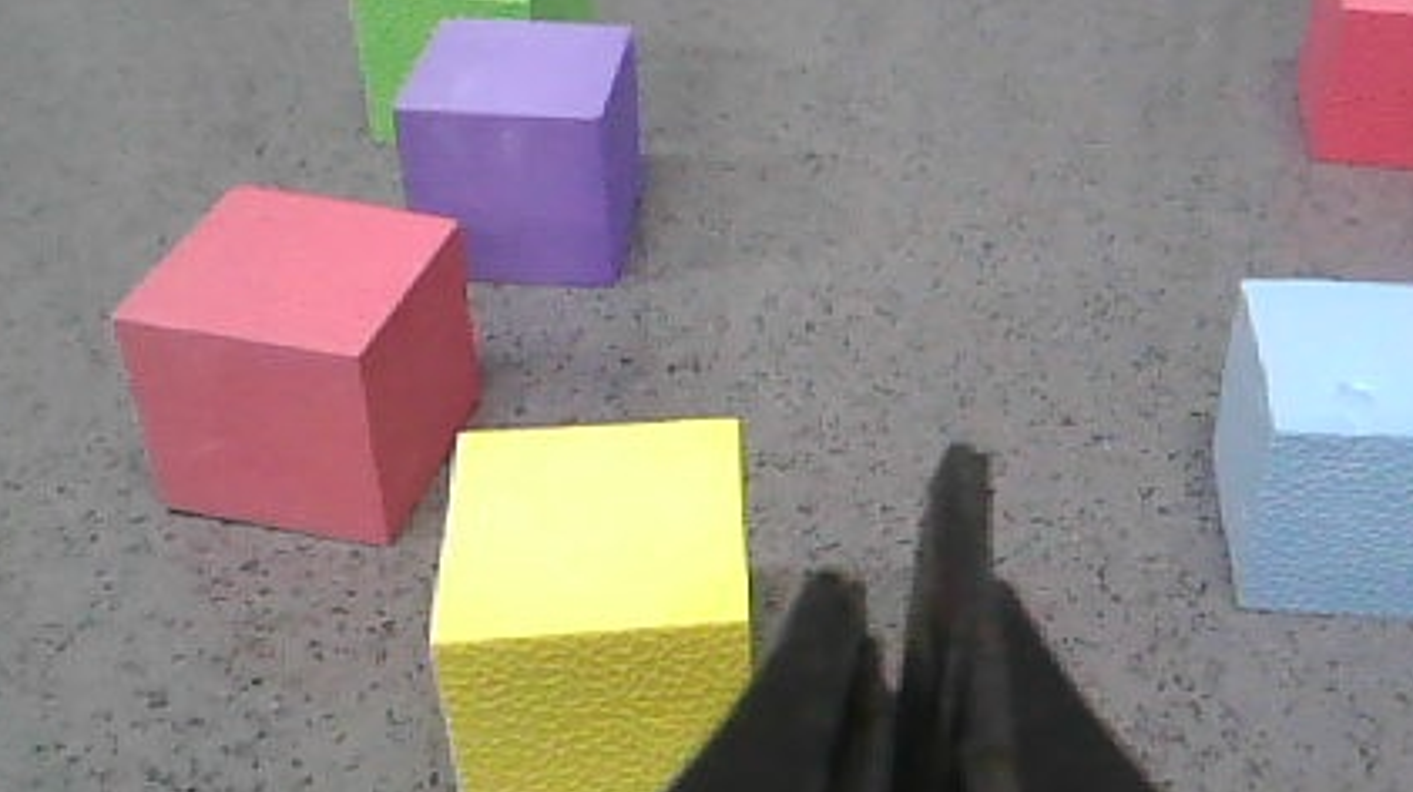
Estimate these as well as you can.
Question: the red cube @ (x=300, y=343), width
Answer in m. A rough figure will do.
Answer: About 0.09 meters

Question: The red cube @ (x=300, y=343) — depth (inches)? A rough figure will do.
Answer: About 15 inches

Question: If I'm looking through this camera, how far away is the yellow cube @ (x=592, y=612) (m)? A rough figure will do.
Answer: About 0.32 meters

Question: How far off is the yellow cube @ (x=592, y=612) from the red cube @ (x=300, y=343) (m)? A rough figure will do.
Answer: About 0.11 meters

